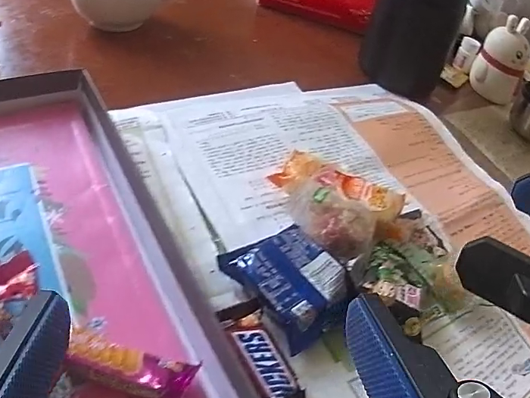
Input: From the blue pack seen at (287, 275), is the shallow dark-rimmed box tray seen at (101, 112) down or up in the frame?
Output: up
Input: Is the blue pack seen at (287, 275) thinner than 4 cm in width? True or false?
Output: false
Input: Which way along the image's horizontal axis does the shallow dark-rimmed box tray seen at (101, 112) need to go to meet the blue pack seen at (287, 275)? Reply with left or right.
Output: right
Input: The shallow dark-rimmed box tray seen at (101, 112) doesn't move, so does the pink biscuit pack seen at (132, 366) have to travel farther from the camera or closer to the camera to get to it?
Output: farther
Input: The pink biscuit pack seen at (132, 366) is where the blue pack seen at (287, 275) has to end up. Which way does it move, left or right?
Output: left
